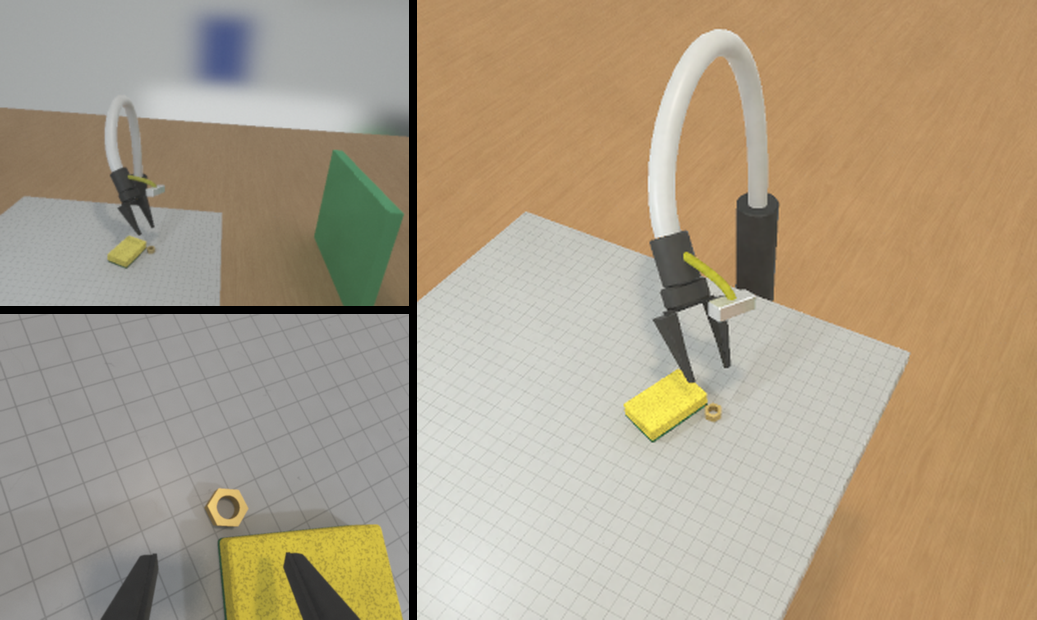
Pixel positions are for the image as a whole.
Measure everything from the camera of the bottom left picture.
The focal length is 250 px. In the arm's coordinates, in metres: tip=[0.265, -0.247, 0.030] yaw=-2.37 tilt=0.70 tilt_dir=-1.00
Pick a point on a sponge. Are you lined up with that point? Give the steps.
Sponge: pixel (330, 553)
Going straight down, the gripper lands at: (201, 550)
Offset right in the picture ≈ 0.080 m
Offset up in the picture ≈ -0.001 m
Picture right, in the arm's axes = (cos(yaw), sin(yaw)) = (cos(-2.37), sin(-2.37)) = (-0.717, -0.697)
Picture up, in the arm's axes = (-sin(yaw), cos(yaw)) = (0.697, -0.717)
Move = offset right · picture right + offset up · picture up = 0.080 · (-0.717, -0.697) + (-0.001) · (0.697, -0.717) = (-0.058, -0.055) m
New position = tip + move = (0.265, -0.247) + (-0.058, -0.055) = (0.207, -0.302) m
Distance to move = √((-0.058)² + (-0.055)²) = 0.080 m
Lined up (within 0.02 m)? 0.080 ≥ 0.02, so no
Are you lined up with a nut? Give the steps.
Nut: pixel (235, 502)
Going straight down, the gripper lands at: (201, 550)
Offset right in the picture ≈ 0.025 m
Offset up in the picture ≈ 0.034 m
Picture right, in the arm's axes = (cos(yaw), sin(yaw)) = (cos(-2.37), sin(-2.37)) = (-0.717, -0.697)
Picture up, in the arm's axes = (-sin(yaw), cos(yaw)) = (0.697, -0.717)
Move = offset right · picture right + offset up · picture up = 0.025 · (-0.717, -0.697) + 0.034 · (0.697, -0.717) = (0.006, -0.042) m
New position = tip + move = (0.265, -0.247) + (0.006, -0.042) = (0.271, -0.289) m
Distance to move = √(0.006² + (-0.042)²) = 0.042 m
Lined up (within 0.02 m)? 0.042 ≥ 0.02, so no
